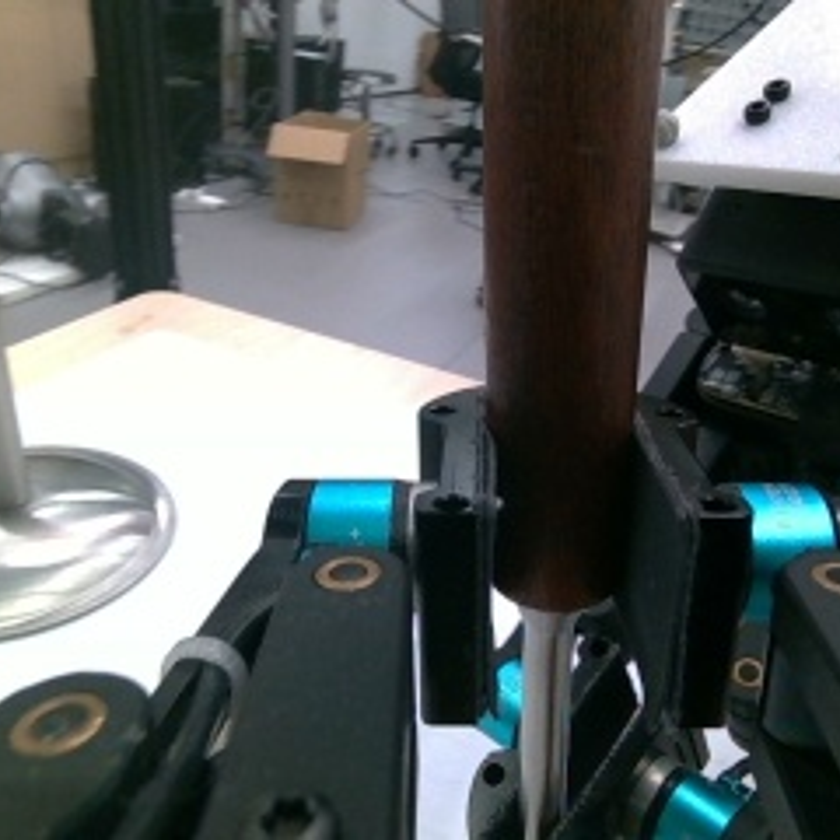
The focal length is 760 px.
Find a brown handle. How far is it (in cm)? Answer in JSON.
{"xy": [572, 57], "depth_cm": 7.3}
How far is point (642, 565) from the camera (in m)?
0.086
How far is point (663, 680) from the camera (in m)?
0.080
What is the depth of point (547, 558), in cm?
9.1
